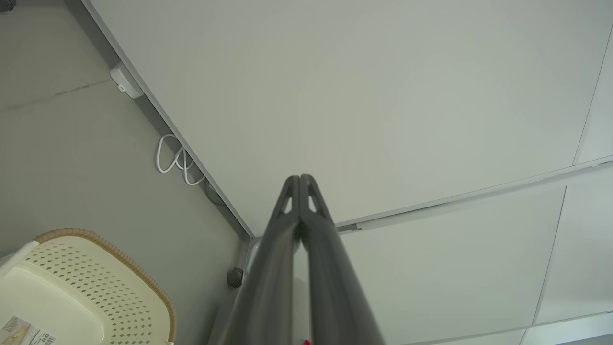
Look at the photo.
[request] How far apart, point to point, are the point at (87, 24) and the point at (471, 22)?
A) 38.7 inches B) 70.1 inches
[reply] A
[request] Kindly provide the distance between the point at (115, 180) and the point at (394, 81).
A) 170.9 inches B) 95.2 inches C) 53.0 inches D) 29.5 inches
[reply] D
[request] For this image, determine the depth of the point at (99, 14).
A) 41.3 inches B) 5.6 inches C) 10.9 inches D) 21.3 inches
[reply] D
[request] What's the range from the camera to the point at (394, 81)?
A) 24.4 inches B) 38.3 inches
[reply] A
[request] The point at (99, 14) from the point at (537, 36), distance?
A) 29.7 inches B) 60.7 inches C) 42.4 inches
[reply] C
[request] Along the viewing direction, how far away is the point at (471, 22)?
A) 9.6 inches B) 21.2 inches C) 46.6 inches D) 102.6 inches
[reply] B
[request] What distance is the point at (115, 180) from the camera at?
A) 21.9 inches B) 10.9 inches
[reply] A
